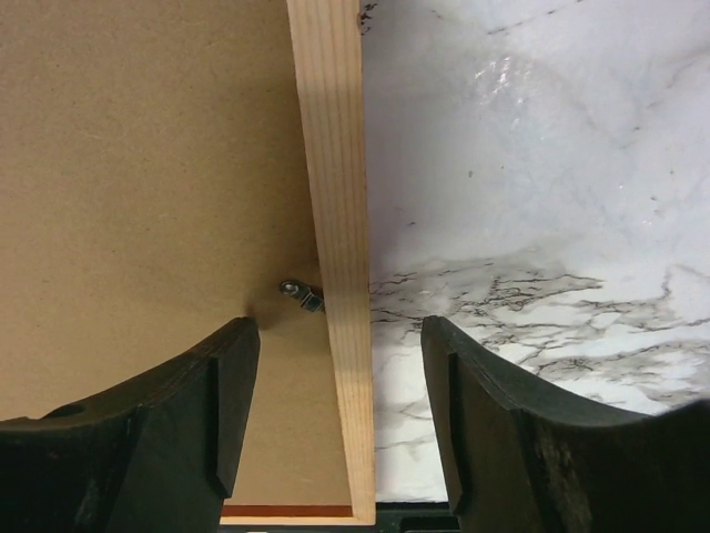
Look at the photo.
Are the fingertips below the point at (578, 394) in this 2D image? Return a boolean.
false
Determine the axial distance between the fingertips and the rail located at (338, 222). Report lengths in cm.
roughly 0.6cm
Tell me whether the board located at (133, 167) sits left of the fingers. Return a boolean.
true
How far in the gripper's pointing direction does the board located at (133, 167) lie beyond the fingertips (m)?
roughly 0.020m
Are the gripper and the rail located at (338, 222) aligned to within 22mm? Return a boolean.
false
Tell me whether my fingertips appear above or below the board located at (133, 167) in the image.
below
